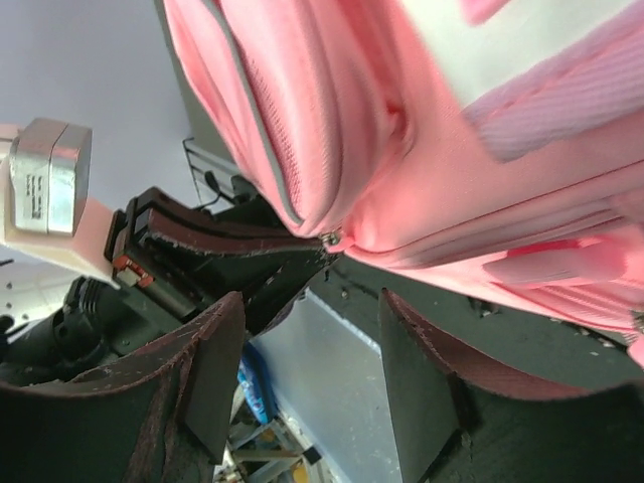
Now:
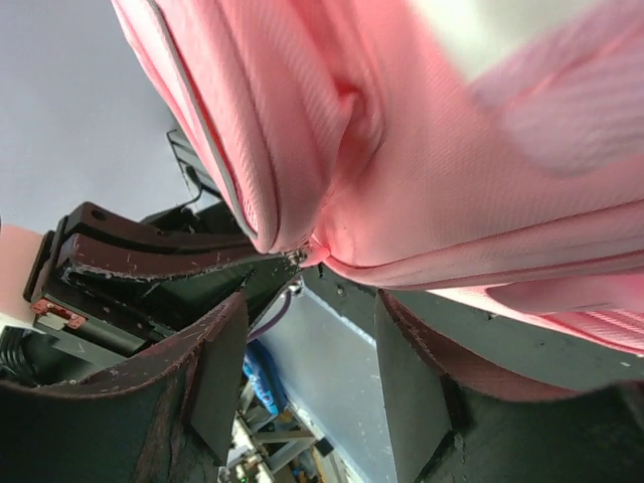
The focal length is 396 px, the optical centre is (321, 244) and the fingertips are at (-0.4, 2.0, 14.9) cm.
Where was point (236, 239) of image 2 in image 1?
[276, 232]
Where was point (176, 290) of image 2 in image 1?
[222, 270]
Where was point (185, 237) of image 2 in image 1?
[232, 226]
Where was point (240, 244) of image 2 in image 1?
[280, 235]
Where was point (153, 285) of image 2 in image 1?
[207, 259]
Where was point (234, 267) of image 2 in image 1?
[275, 253]
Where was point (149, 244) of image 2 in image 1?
[204, 226]
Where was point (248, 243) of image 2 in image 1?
[286, 234]
